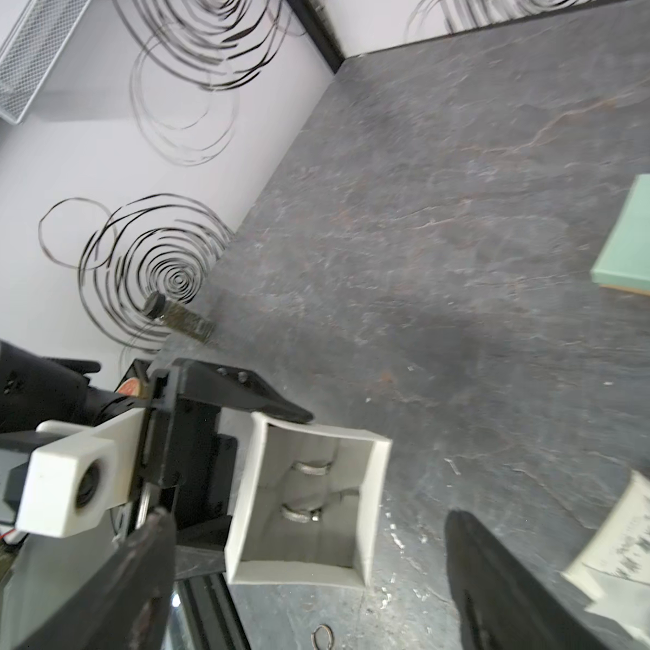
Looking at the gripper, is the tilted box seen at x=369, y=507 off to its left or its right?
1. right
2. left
1
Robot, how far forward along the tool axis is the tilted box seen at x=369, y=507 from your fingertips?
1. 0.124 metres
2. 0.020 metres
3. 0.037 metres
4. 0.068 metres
4
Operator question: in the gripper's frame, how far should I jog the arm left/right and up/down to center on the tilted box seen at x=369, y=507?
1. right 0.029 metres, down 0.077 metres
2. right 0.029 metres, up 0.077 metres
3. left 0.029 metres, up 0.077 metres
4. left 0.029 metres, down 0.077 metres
1
